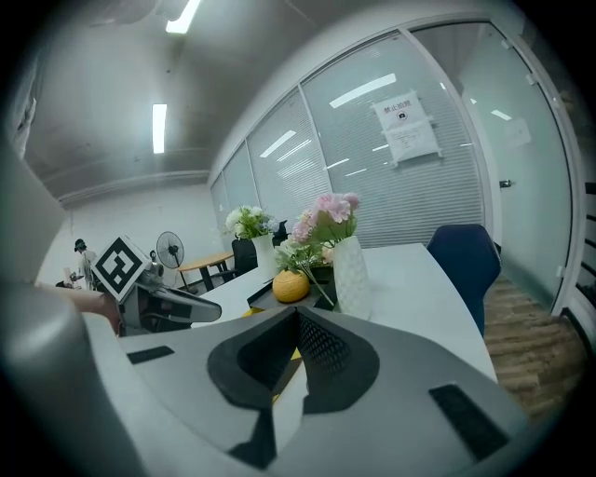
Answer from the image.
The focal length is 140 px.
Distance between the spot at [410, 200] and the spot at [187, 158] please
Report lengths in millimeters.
Roughly 4593 millimeters.
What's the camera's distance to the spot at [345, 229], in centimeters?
Roughly 27.2 centimeters.
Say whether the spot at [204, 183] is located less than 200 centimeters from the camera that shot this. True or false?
False.
